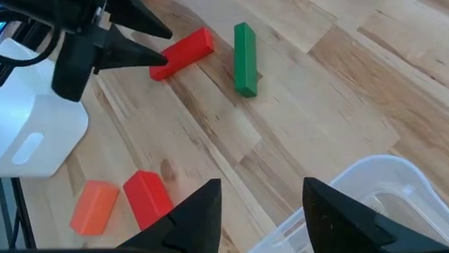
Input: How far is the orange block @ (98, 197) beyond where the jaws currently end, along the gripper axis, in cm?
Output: 19.9
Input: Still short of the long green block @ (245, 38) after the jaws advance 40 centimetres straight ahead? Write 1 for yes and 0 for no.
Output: 0
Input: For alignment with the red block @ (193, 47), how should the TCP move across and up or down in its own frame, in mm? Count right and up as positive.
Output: -65, 41
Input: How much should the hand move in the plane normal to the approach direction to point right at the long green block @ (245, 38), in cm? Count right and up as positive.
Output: -0.4, 5.1
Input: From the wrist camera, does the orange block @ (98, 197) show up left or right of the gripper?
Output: left
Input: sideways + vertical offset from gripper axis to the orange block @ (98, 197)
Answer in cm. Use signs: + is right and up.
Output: -18.1, -12.7
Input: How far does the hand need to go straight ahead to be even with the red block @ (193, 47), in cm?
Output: 25.8
